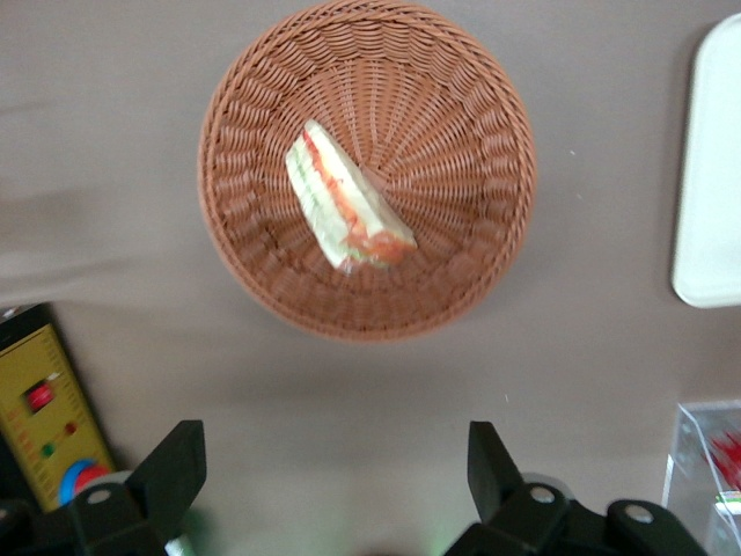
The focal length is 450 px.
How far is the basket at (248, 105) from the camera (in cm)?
38.5
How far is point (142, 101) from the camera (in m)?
0.42
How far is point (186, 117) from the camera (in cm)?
42.7
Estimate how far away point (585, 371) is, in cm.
50.1
